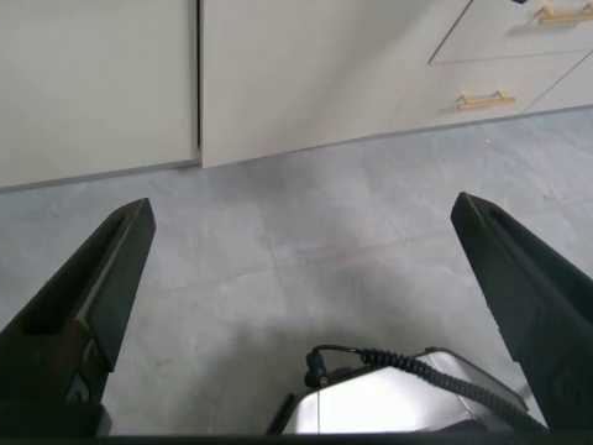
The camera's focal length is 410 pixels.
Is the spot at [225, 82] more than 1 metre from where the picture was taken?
no

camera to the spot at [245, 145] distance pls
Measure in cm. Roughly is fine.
It's roughly 82 centimetres from the lens.

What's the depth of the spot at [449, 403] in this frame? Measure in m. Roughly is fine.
Roughly 0.59 metres.

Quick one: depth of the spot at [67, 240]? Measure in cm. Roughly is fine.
Its depth is about 80 centimetres.

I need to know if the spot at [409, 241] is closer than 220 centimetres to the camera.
yes

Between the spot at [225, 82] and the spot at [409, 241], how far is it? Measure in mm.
I'd say 589 millimetres.

